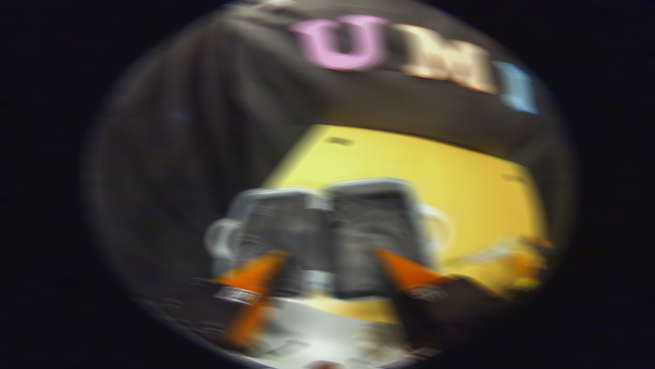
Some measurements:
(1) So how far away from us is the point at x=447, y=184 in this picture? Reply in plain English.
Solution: 43.1 centimetres.
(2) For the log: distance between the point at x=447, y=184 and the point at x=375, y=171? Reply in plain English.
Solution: Close to 25.4 centimetres.
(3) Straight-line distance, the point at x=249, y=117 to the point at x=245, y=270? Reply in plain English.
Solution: Roughly 86.3 centimetres in a straight line.
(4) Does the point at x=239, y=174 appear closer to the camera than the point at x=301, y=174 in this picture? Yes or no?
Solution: No
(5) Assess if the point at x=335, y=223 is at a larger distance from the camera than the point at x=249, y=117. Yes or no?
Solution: No
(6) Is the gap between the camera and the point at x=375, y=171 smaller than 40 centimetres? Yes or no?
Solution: No
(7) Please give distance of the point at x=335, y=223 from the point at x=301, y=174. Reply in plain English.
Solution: approx 24.8 centimetres
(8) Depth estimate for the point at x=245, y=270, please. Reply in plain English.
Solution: 9.3 centimetres, roughly.
